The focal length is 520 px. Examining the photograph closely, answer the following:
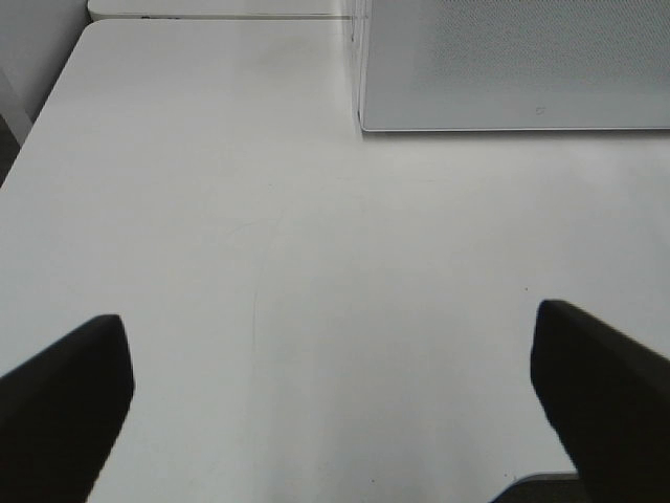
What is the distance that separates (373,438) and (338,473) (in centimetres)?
3.2

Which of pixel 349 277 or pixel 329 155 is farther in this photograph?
pixel 329 155

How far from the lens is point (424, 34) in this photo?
0.448 meters

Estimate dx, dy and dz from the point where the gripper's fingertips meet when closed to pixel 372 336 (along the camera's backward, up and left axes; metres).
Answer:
(-0.275, -0.051, -0.030)

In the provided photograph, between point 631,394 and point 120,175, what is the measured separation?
1.643ft

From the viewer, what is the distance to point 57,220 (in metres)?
0.471

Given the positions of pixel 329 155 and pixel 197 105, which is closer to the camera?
pixel 329 155

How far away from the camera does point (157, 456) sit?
1.116ft

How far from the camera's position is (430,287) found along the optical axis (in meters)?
0.426

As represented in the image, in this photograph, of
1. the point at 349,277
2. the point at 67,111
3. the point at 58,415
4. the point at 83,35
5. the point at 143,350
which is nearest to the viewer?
the point at 58,415

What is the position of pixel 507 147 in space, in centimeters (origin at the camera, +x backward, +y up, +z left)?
(-53.6, 8.4, -18.0)

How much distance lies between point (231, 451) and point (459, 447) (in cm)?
15.0

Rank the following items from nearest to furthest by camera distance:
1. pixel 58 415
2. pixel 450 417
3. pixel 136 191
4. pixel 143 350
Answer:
pixel 58 415 < pixel 450 417 < pixel 143 350 < pixel 136 191

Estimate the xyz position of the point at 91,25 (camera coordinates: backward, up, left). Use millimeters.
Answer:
(-688, 268, 319)

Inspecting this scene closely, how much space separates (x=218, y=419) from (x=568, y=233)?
332 mm

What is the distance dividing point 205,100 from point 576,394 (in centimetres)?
55.0

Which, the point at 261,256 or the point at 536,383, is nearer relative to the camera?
the point at 536,383

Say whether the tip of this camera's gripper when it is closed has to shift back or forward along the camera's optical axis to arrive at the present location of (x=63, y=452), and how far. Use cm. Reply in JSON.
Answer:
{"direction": "back", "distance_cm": 2.7}

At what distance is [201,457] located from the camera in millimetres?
340

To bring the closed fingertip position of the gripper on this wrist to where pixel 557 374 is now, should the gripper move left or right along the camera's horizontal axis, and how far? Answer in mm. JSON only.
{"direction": "right", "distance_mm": 48}

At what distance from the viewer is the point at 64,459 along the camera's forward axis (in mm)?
94

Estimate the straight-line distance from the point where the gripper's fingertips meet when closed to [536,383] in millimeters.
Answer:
48

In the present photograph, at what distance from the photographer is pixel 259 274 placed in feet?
1.422

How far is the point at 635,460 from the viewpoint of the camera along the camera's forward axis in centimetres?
8.6

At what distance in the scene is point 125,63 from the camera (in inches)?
24.93

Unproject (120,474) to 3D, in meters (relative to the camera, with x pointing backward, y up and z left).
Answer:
(-0.333, -0.157, 0.135)

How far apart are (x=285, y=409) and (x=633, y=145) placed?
1.444 feet
